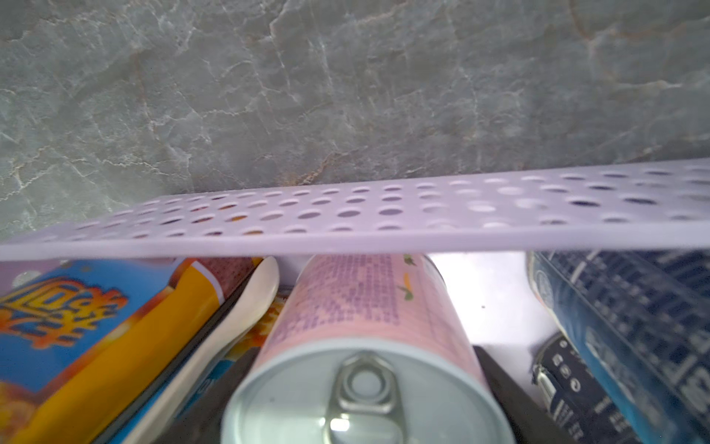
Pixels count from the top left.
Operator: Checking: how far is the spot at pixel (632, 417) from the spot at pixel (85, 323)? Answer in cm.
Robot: 17.0 cm
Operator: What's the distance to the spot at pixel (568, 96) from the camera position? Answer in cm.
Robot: 10.9 cm
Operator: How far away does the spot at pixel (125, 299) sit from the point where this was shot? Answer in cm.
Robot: 8.4 cm
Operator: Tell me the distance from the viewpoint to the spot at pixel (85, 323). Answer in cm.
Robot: 7.5 cm
